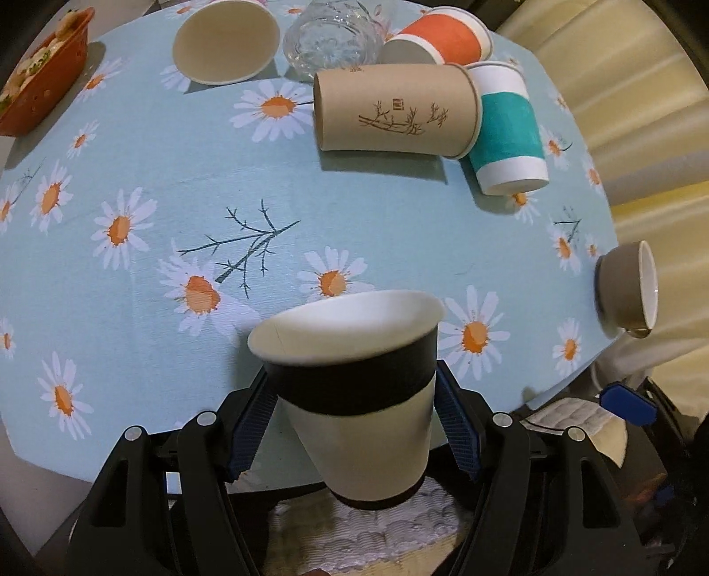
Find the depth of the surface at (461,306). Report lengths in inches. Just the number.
6.9
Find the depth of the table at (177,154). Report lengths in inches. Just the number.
5.2
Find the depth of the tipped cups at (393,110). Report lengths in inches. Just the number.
4.6
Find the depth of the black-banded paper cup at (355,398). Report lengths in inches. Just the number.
2.9
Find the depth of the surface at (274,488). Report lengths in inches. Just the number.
5.3
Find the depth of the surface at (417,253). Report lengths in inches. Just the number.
6.6
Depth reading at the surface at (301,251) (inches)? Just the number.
5.9
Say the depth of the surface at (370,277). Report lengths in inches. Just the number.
6.3
